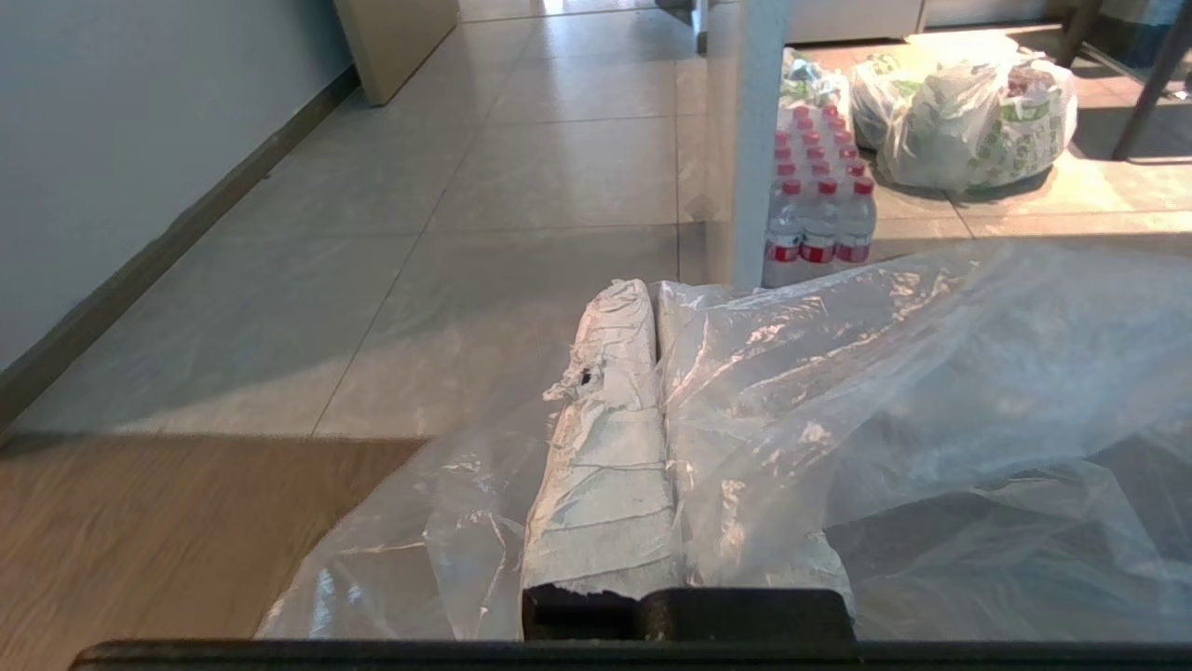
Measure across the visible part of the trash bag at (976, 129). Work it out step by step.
Physical size ≈ 27.1 cm
Opposite edges: (967, 62), (984, 187)
Size in the image = sqrt((984 - 967)^2 + (187 - 62)^2) = 126 px
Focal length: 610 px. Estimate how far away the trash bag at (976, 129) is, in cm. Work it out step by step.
Distance = focal length * physical size / size in the image = 610 * 27.1 / 126 = 131.2 cm
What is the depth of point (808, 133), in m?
1.18
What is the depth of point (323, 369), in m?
1.12
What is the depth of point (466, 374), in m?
1.07
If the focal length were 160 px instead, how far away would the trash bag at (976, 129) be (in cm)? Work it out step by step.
Distance = focal length * physical size / size in the image = 160 * 27.1 / 126 = 34.4 cm
